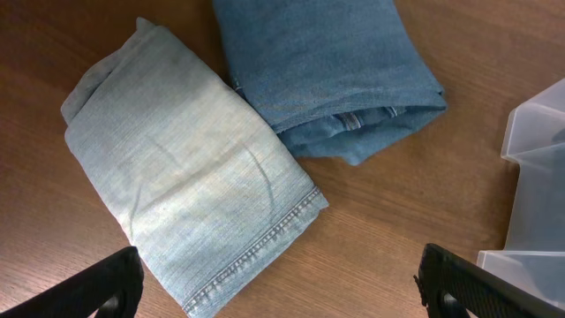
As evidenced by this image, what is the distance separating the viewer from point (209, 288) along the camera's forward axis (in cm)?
24.6

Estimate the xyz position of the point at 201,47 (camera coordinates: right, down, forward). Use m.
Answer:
(-0.094, -0.130, 0.331)

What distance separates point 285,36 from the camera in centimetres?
27.2

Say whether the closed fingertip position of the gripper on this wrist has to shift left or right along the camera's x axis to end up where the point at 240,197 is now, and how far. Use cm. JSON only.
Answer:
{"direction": "left", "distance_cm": 3.7}

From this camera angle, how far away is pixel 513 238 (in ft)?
0.926

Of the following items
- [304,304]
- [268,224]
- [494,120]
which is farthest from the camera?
[494,120]

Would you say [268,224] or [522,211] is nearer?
[268,224]

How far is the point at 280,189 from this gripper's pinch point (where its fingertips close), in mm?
160

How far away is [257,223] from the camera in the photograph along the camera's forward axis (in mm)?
250

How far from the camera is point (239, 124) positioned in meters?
0.263

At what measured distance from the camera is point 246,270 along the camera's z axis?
0.806ft

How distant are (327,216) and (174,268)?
0.499 ft

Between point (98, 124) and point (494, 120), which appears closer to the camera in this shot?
point (98, 124)

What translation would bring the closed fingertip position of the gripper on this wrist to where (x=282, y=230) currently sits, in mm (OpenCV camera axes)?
(1, 27, 155)

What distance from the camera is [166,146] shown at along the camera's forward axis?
26.3 centimetres

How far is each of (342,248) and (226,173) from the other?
0.454 feet

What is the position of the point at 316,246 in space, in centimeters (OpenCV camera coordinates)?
(3.3, 8.7, 28.9)

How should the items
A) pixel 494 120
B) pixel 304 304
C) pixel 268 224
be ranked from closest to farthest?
pixel 268 224 < pixel 304 304 < pixel 494 120

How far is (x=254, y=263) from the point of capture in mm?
246

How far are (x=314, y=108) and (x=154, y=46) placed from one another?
0.540ft

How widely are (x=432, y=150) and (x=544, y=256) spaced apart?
5.12 inches

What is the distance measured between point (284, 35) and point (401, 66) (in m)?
0.115

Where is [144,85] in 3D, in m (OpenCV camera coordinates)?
(-0.131, -0.070, 0.268)

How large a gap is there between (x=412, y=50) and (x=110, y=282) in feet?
1.012

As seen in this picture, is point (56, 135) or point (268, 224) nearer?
point (268, 224)

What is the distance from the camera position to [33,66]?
12.66 inches

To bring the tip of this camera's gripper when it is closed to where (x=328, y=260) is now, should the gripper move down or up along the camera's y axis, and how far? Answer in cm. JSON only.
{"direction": "down", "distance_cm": 6.7}
